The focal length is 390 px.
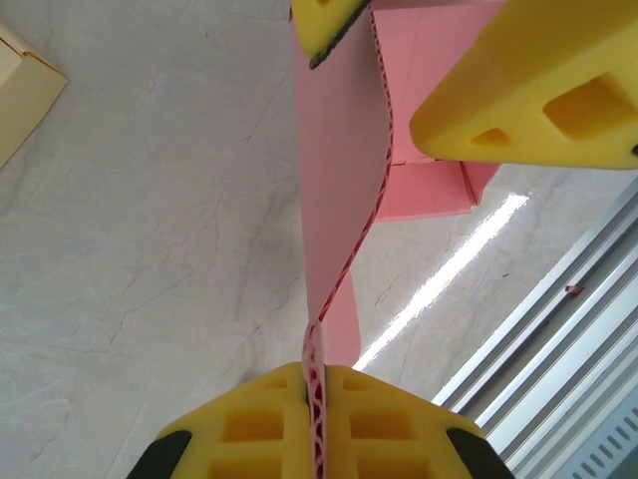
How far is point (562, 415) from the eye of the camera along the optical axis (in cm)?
33.7

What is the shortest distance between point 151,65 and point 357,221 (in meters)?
0.28

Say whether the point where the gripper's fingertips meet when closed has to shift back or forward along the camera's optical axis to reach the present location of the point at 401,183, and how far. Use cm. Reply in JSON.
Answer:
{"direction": "forward", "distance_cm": 15.9}

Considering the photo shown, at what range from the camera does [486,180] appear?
0.23 meters

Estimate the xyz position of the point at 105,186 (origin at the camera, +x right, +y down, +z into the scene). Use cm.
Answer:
(-15.7, -4.1, 29.4)

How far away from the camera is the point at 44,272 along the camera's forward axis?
0.969 ft

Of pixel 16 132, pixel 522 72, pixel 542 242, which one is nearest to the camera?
pixel 522 72

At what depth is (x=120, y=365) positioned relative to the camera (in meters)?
0.30

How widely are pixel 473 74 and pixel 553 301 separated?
1.047 feet

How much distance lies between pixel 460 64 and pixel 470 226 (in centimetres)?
25.9

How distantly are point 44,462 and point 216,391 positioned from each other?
14.6cm

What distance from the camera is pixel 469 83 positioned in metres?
0.07

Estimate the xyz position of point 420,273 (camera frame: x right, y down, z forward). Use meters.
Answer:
(0.086, 0.027, 0.317)

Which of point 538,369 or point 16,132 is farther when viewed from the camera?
point 538,369

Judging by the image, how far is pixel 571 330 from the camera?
0.33 meters

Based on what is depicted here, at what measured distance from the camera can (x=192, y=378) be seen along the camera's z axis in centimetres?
31.0

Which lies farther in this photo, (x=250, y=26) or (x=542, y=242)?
(x=542, y=242)

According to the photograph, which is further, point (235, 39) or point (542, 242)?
point (542, 242)

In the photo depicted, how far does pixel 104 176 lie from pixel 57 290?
0.10 meters

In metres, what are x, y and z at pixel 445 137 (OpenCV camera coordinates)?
(0.024, -0.019, 0.072)

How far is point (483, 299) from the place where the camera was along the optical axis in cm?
32.3

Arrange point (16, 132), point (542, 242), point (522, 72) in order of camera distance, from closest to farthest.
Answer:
point (522, 72), point (16, 132), point (542, 242)

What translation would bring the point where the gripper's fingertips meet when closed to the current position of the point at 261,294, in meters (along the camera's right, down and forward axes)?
(-0.042, 0.007, 0.217)

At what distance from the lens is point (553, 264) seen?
325mm

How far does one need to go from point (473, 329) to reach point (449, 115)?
29.0cm

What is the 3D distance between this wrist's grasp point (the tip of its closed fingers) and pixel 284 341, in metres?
0.23

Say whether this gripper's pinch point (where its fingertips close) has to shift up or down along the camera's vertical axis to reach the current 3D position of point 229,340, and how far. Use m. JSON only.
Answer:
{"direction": "down", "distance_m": 0.044}
